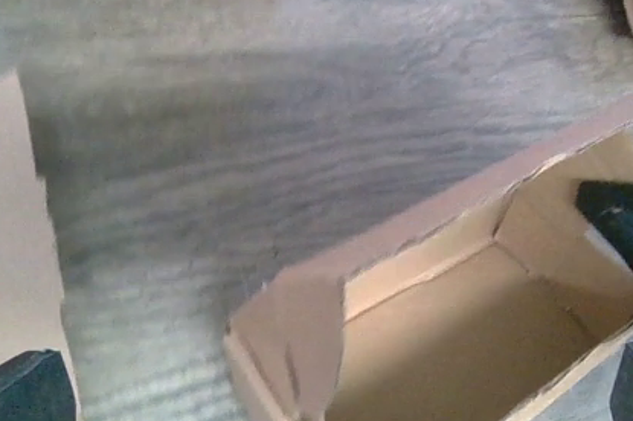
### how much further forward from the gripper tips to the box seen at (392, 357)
Approximately 17.1 cm.

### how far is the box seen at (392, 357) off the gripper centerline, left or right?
Looks like 2.7 cm to the right.

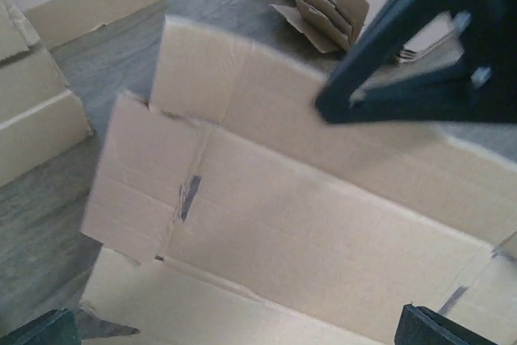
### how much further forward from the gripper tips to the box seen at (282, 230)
Approximately 11.0 cm.

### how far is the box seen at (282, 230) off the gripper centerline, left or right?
Looks like 2.7 cm to the right.

